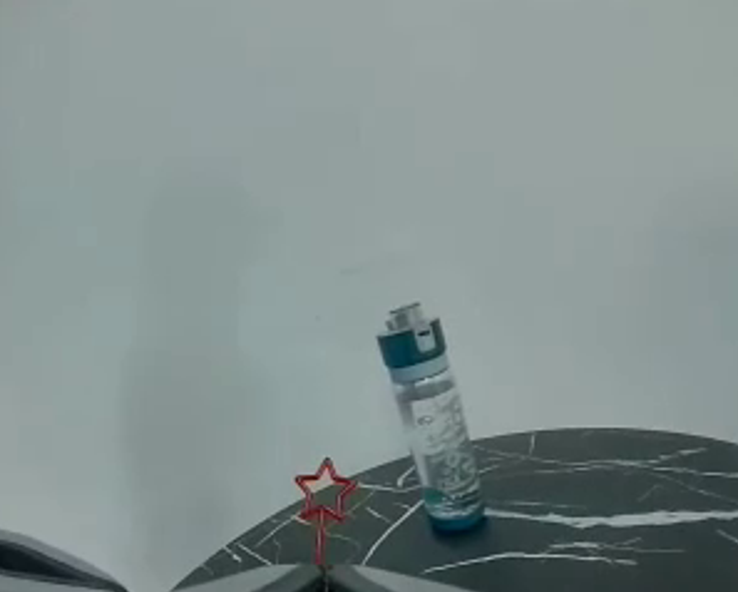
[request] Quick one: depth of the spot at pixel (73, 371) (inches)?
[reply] 26.9 in
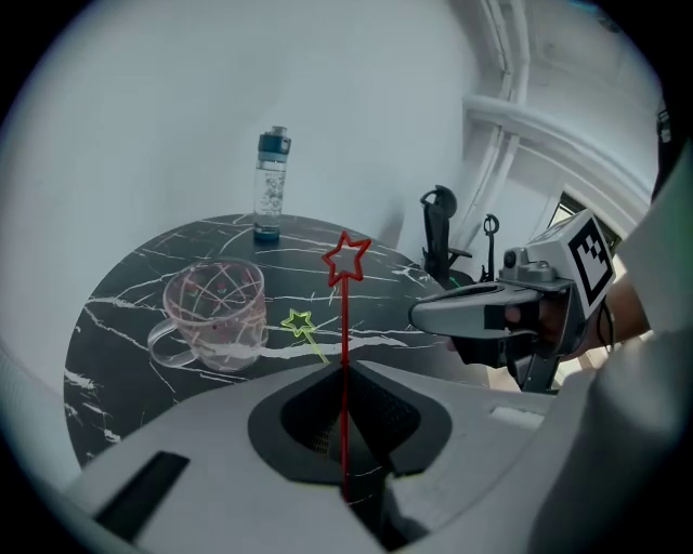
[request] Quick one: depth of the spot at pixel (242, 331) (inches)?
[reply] 5.0 in
